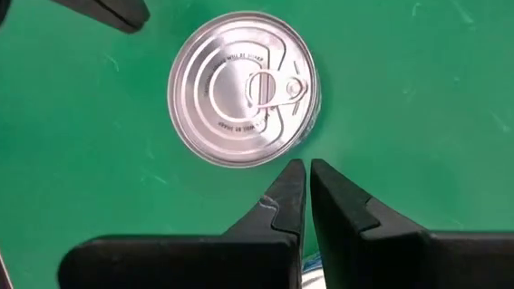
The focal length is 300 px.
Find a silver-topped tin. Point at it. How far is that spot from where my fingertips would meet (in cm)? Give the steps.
Where the fingertips would meet: at (312, 174), depth ≈ 10.9 cm
Silver-topped tin: at (244, 81), depth ≈ 16.0 cm
Ahead = object depth - fingertip depth = 16.0 - 10.9 = 5.1 cm
Right of the fingertips ≈ -3.2 cm
Down from the fingertips ≈ -4.1 cm
Total distance = √(ahead² + right² + down²) = √(5.1² + (-3.2)² + (-4.1)²) = 7.3 cm
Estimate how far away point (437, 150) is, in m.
0.163
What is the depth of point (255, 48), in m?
0.161
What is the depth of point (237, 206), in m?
0.188
